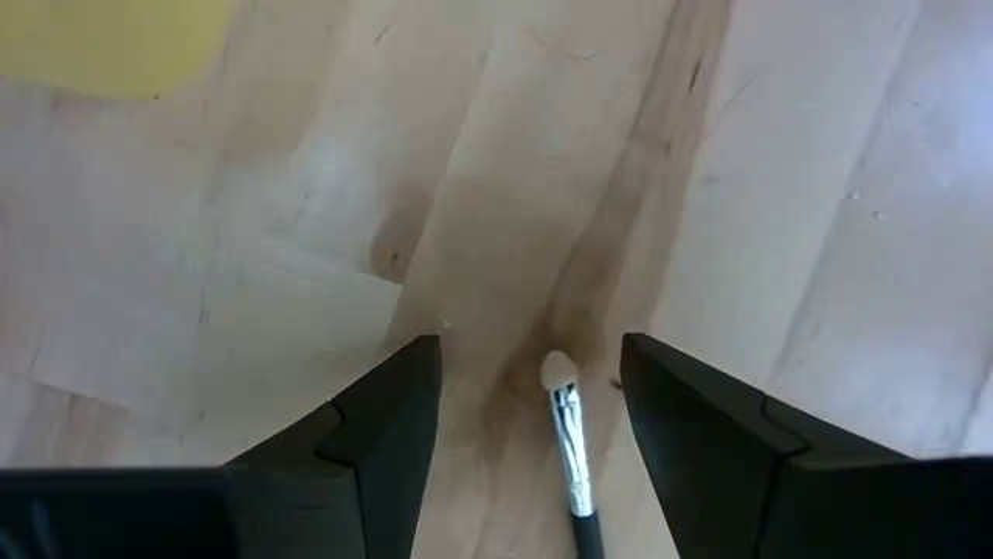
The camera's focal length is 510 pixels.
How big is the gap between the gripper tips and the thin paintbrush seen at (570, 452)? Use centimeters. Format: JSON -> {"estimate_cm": 2.4}
